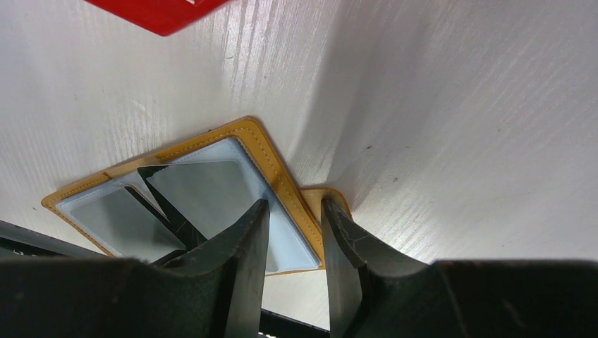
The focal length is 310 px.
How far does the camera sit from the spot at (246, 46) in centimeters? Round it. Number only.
11
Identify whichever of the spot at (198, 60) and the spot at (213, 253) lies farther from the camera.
spot at (198, 60)
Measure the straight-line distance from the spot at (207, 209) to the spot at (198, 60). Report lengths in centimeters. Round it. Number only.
8
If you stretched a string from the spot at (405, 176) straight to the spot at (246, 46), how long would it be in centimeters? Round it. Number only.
8
